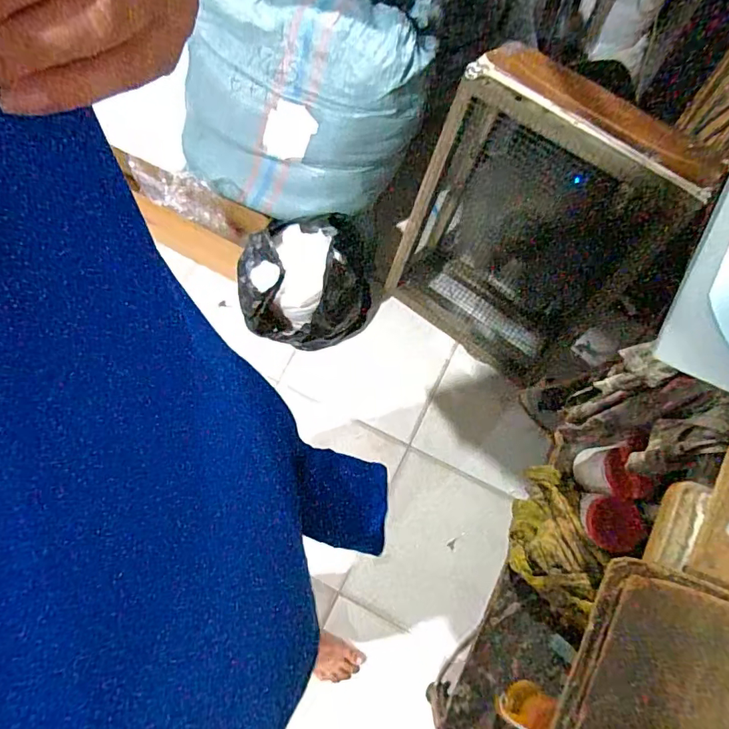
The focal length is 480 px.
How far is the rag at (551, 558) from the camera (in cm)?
98.4
